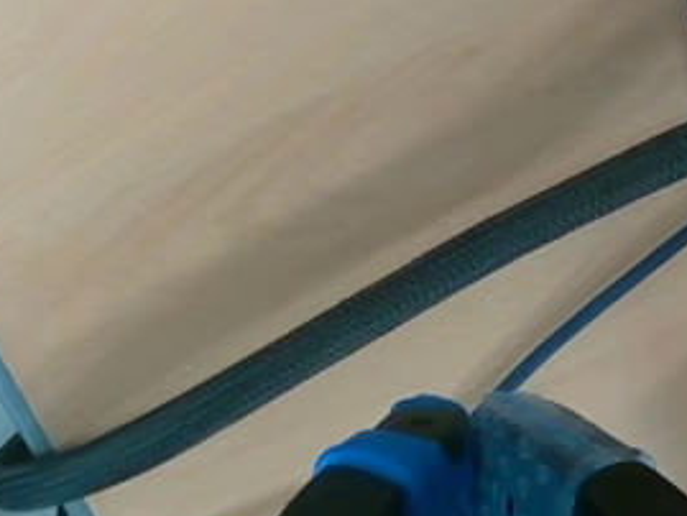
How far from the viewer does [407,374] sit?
1.087 ft

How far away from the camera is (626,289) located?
0.327 meters

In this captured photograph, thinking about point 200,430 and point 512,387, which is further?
point 512,387

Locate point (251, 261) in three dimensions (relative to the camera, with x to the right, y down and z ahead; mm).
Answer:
(-28, 2, 317)

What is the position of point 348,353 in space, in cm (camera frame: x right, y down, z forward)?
(0.2, 2.9, 29.9)

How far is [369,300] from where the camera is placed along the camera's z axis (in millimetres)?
296

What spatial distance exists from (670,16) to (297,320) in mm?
148

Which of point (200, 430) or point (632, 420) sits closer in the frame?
point (200, 430)

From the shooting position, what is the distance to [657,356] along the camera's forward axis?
339 millimetres

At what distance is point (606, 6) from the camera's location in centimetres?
31.4

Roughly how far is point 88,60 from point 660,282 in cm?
19.2

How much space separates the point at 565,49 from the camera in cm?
31.5

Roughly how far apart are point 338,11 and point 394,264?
3.04 inches

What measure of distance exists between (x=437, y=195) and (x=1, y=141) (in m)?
0.131

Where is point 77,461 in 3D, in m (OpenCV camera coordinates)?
(-0.081, 0.062, 0.304)

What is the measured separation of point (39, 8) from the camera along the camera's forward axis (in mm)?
297

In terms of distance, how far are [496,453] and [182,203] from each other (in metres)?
0.209

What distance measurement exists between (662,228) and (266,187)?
129mm

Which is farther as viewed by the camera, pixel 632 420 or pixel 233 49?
pixel 632 420

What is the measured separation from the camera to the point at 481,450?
12.3cm

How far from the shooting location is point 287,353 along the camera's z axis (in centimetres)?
29.6
